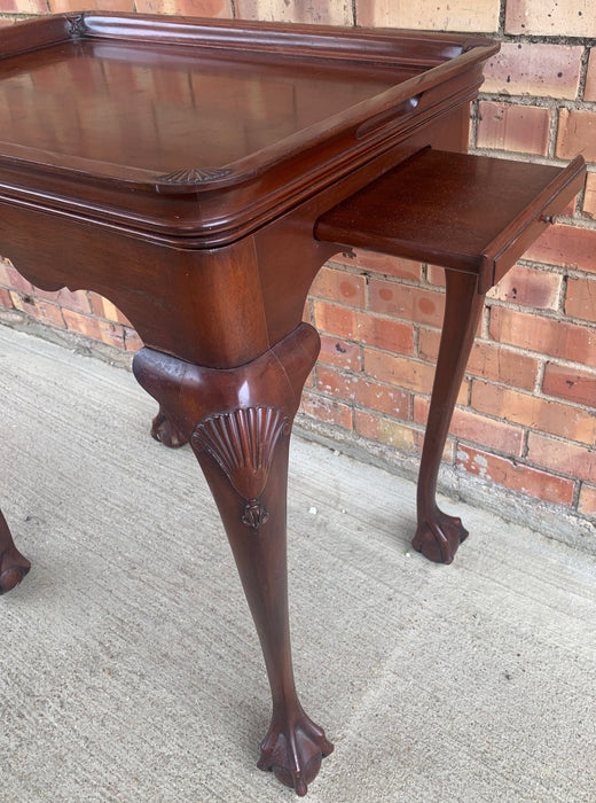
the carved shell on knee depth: 3.7 feet
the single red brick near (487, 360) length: 0.6 feet
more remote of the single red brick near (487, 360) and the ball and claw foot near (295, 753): The single red brick
